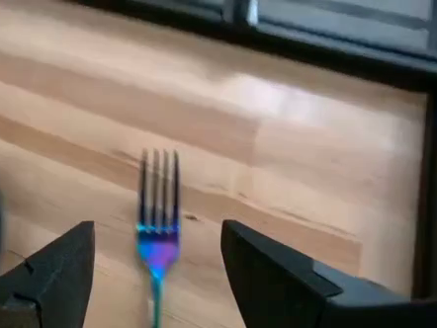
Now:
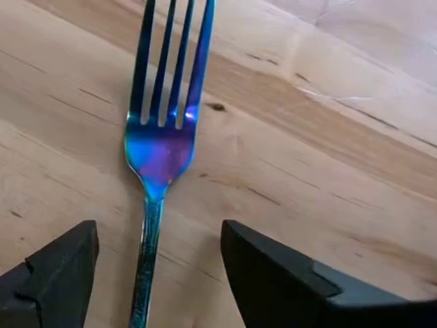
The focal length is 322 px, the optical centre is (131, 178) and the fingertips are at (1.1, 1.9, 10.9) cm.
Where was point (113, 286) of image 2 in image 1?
out of view
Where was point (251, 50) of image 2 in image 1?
[209, 183]
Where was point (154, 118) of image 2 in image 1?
[154, 227]
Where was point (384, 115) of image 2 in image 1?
[300, 213]
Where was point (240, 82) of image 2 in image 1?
[204, 202]
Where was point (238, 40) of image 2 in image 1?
[200, 177]
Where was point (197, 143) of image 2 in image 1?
[182, 241]
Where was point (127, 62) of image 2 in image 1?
[134, 197]
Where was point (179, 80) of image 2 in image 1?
[167, 204]
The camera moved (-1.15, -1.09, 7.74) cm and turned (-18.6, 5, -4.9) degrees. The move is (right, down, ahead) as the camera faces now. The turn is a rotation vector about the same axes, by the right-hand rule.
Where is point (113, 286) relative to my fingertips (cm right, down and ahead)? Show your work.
Same point in image 1: out of view, so can't triangulate
Estimated depth ≈ 11.0 cm
Right of the camera = (x − centre x) × depth ÷ focal length = (113 − 131) × 11.0 ÷ 322 = -0.6 cm
Down from the camera = (y − centre y) × depth ÷ focal length = (286 − 178) × 11.0 ÷ 322 = 3.7 cm
From the fingertips = (right, down, depth) − fingertips = (-0.6, 3.7, 11.0) − (1.1, 1.9, 10.9) = (-1.7, 1.8, 0.1) cm
If I closed now, would that point be between the fingertips? maybe
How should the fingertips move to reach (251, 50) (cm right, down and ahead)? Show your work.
Same point in image 1: (209, 183)
Lens distortion: small
With the camera's turn undone = (209, 183) rotated by (18.6, -5, 4.9) degrees = (186, 82)
Shift in x = 186 − 251 = -65 px
Pixels from centre = 186 − 131 = 55 px
Depth = (focal length × move right − pixels from centre × move ahead) ÷ shift = (322 × (-1.15) − 55 × 7.74) ÷ (-65) = (-370.3 − 425.7) ÷ (-65) = -796 ÷ (-65) = 12.2 cm
Right of the camera = (x − centre x) × depth ÷ focal length = (251 − 131) × 12.2 ÷ 322 = 4.5 cm
Down from the camera = (y − centre y) × depth ÷ focal length = (50 − 178) × 12.2 ÷ 322 = -4.8 cm
From the fingertips = (right, down, depth) − fingertips = (4.5, -4.8, 12.2) − (1.1, 1.9, 10.9) = (3.4, -6.7, 1.3) cm
If I closed now, would that point be between the fingertips? no
